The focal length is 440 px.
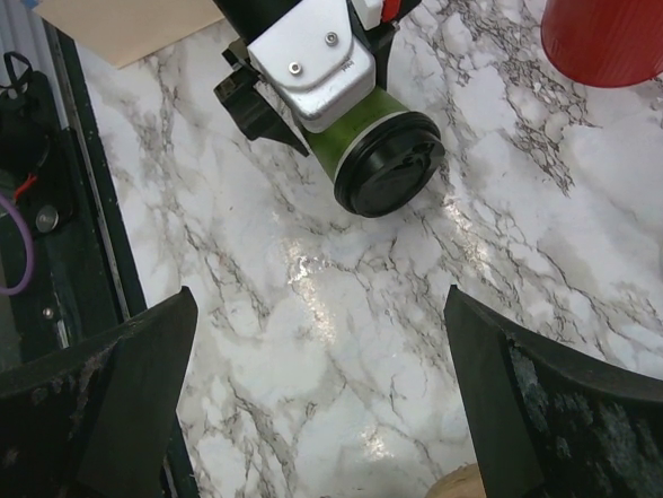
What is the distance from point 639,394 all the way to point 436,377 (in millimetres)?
288

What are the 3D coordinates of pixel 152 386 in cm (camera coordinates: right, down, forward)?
(-4.7, 3.6, 11.6)

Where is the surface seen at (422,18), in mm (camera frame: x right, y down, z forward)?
(81, -205, 390)

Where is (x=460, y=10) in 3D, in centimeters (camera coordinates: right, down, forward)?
(11.3, -20.8, 38.0)

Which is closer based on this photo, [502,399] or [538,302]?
[502,399]

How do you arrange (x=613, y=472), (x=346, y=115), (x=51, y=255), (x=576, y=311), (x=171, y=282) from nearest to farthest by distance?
1. (x=613, y=472)
2. (x=346, y=115)
3. (x=576, y=311)
4. (x=171, y=282)
5. (x=51, y=255)

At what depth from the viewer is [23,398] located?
0.070m

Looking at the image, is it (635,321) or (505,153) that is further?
(505,153)

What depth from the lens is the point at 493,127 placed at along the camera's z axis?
0.356 meters

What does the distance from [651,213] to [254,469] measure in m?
0.367

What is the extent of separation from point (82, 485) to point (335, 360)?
28.9 cm

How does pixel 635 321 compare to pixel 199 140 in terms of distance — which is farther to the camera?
pixel 199 140

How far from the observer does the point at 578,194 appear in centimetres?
32.8

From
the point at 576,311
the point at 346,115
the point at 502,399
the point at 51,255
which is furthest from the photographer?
the point at 51,255

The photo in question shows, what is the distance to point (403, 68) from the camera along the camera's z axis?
38.8 cm

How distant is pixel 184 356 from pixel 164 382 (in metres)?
0.018

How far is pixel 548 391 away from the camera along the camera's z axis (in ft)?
0.255

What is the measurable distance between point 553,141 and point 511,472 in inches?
12.15

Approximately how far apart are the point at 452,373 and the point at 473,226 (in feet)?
0.376

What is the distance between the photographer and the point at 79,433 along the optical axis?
84mm

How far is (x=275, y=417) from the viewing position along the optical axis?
373 millimetres

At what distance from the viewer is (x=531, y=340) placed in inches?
3.95

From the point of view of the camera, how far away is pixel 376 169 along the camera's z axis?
0.910 ft
